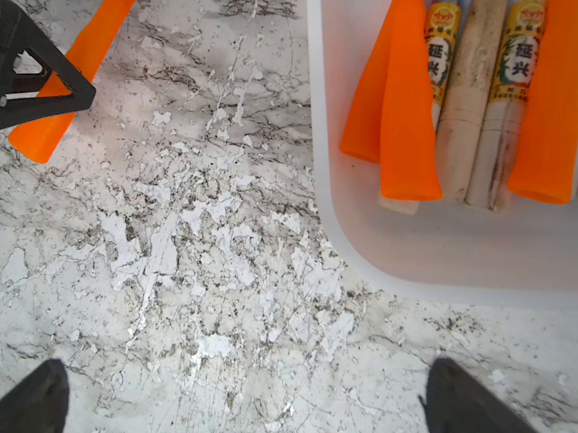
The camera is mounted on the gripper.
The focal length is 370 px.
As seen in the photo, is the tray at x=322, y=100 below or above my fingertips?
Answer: above
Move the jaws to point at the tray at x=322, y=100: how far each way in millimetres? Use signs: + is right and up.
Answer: 44, 30
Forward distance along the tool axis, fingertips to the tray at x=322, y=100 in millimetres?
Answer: 131
